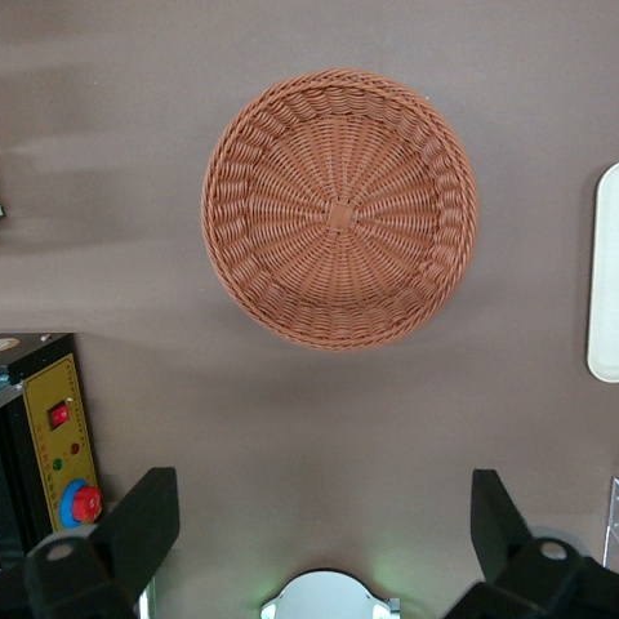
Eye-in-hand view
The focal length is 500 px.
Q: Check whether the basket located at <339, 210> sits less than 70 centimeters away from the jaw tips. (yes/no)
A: Yes.
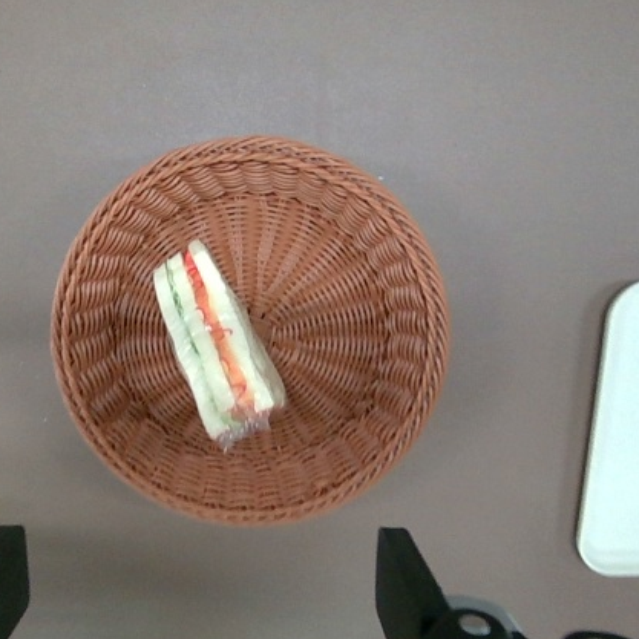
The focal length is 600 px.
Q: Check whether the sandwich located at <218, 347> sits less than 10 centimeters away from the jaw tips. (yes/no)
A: No.
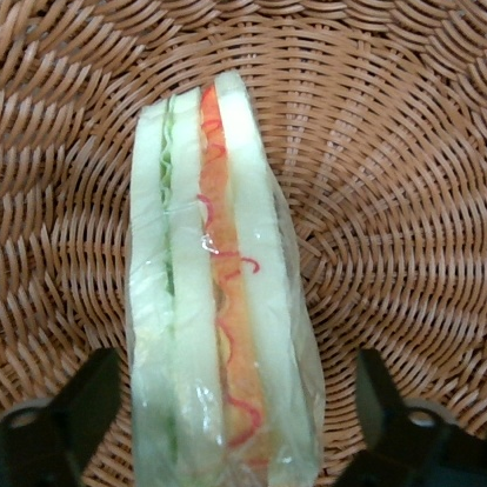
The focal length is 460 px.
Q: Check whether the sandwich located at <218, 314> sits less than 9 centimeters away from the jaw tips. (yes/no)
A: Yes.
